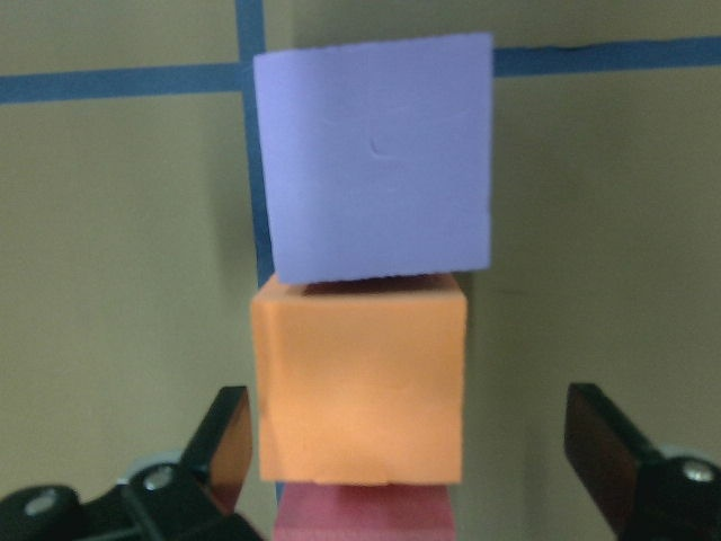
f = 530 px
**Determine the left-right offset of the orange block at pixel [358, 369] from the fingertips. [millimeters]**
Left: 13 mm

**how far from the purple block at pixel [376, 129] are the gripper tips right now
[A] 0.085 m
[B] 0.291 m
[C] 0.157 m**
[A]

